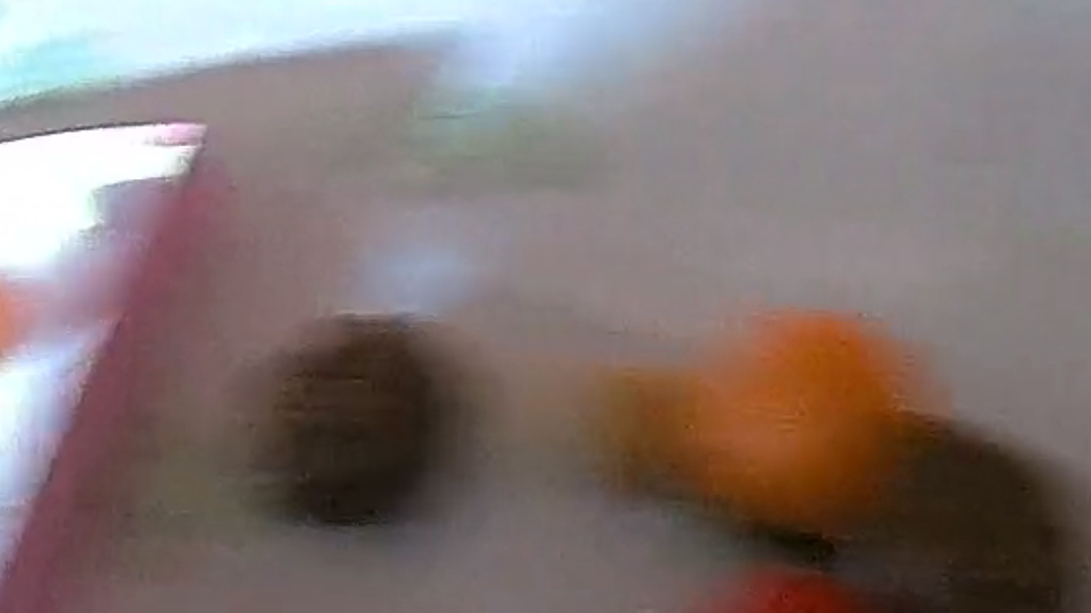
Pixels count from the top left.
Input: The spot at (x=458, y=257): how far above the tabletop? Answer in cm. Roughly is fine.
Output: Its height is 0 centimetres.
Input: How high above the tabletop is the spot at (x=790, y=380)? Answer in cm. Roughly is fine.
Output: Its height is 3 centimetres.
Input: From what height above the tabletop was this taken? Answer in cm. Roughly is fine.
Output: The camera is at 20 centimetres.
